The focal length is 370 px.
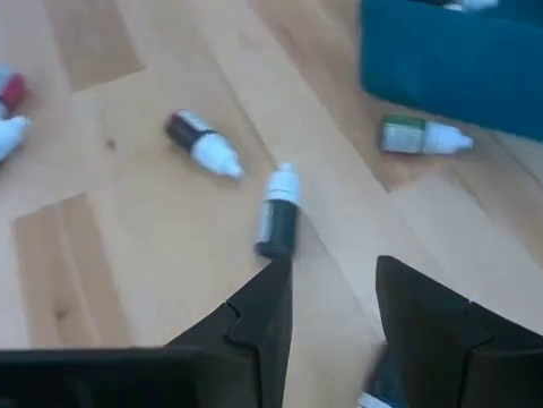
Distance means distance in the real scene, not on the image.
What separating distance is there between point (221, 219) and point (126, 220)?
0.156 ft

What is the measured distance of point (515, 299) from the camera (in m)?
0.158

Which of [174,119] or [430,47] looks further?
[174,119]

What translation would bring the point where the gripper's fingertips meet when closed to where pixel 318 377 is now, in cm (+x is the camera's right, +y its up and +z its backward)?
(0.0, -5.2, -4.0)

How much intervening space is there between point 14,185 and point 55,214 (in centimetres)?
3.3

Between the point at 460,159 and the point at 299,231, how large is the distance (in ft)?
0.329

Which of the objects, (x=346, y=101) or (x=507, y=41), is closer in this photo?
(x=507, y=41)

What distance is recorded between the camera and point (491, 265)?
16.6 cm

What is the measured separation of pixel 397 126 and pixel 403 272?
119 mm

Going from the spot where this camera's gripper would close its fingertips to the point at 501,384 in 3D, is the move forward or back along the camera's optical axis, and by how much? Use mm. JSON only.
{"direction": "back", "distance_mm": 60}

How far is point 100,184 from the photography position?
0.201 metres

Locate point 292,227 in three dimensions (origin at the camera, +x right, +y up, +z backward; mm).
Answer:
(10, -10, -166)

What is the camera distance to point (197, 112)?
222 mm

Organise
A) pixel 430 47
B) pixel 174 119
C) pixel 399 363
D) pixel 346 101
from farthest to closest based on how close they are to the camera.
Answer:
pixel 346 101 > pixel 174 119 > pixel 430 47 > pixel 399 363

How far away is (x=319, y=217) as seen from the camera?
18.4cm

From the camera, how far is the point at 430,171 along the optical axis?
0.193m

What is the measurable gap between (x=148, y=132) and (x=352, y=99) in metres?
0.121

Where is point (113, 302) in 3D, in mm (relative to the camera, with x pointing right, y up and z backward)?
(-70, -44, -170)

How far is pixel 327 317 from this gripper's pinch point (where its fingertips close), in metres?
0.061

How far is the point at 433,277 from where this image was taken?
0.165 meters

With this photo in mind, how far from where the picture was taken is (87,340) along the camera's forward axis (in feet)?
0.532

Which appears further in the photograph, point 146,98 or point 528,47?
point 146,98

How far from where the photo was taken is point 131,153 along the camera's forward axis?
0.210 metres

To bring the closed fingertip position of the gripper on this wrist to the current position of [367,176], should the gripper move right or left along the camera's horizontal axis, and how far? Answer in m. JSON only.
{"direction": "right", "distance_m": 0.032}

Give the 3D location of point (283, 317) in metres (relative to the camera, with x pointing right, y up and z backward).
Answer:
(0.003, -0.026, -0.083)

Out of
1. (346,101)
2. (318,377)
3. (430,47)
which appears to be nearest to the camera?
(318,377)

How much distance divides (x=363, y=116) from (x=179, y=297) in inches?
5.57
